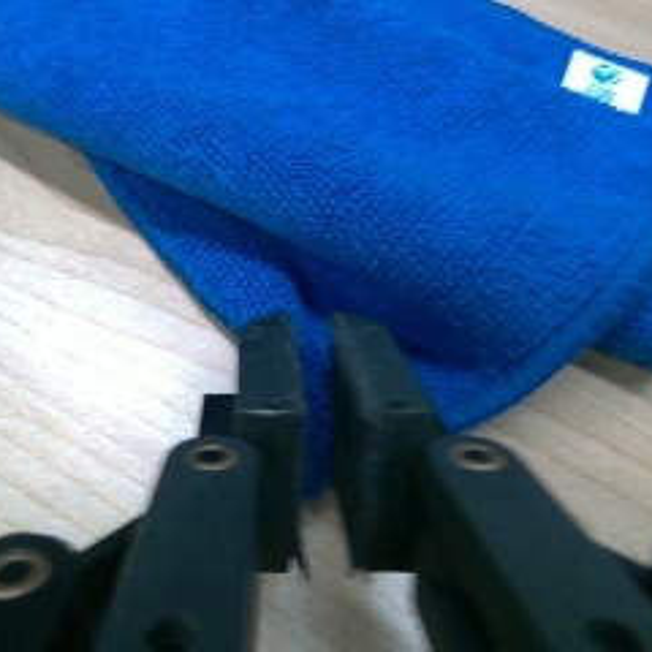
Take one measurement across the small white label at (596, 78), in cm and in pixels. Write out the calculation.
Real size: about 2.1 cm
Edge pixels: (568, 68), (645, 96)
Size in the image = sqrt((645 - 568)^2 + (96 - 68)^2) = 82 px
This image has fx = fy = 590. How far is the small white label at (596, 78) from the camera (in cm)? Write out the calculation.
Distance = focal length * real size / size in the image = 590 * 2.1 / 82 = 15.1 cm
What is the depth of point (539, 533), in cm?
5.6
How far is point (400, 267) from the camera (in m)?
0.094
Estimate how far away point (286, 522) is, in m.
0.077
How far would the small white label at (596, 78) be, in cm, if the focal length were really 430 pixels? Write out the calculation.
Distance = focal length * real size / size in the image = 430 * 2.1 / 82 = 11.0 cm
